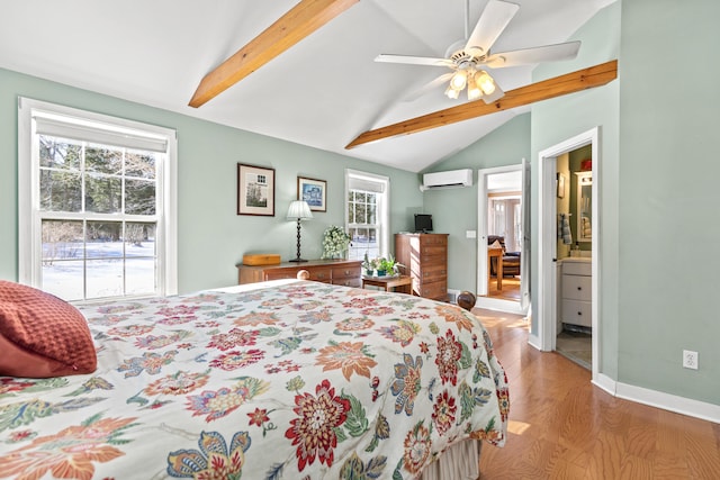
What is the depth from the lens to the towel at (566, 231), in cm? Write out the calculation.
Edges: (563, 213), (566, 245)
True span parallel to the image plane ≈ 38.1 cm
Span in pixels = √((566 - 563)² + (245 - 213)²) = 32 px
Focal length ≈ 340 px
Depth = focal length · true span / span in pixels = 340 · 38.1 / 32 = 404.8 cm
